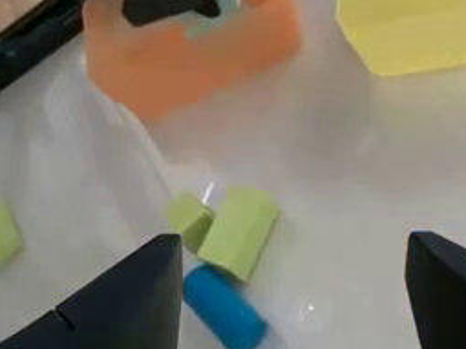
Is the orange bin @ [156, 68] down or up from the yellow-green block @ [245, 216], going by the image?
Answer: Up.
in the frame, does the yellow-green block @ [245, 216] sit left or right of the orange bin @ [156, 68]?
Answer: Right.
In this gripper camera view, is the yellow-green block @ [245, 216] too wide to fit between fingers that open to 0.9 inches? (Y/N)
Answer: Y.
